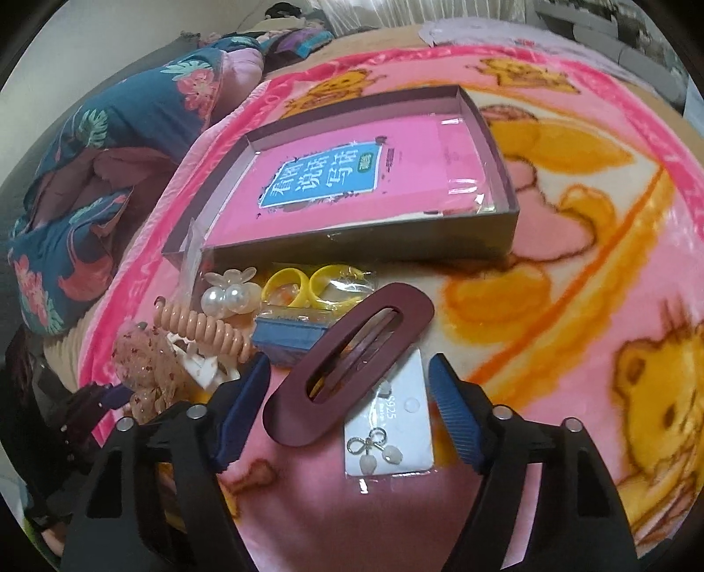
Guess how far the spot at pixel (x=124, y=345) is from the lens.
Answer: 6in
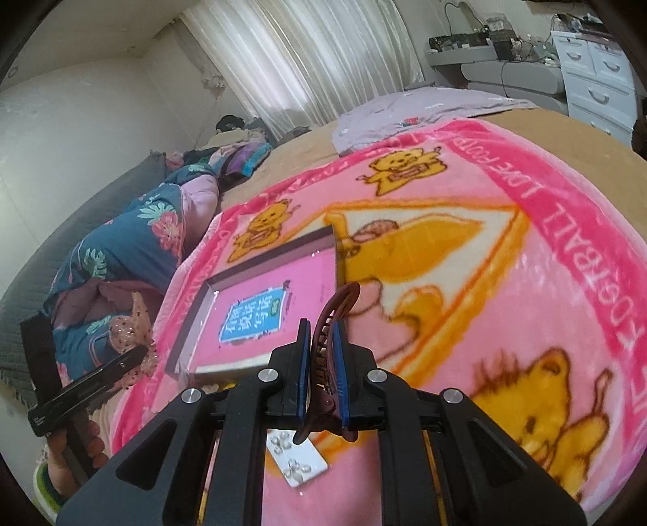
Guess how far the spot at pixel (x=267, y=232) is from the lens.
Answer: 23in
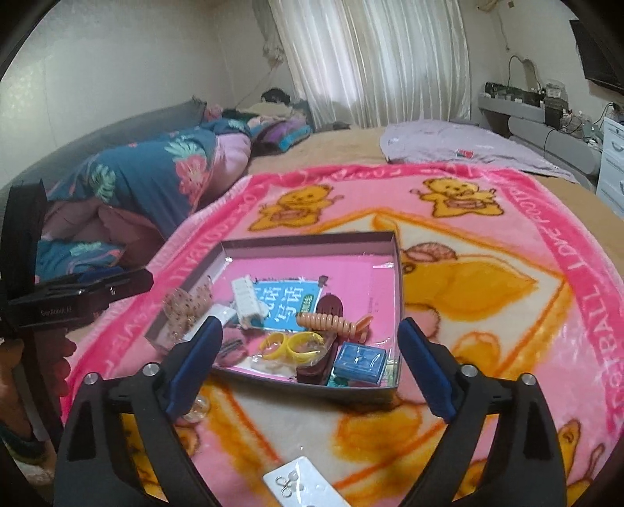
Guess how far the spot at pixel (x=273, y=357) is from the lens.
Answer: 9in
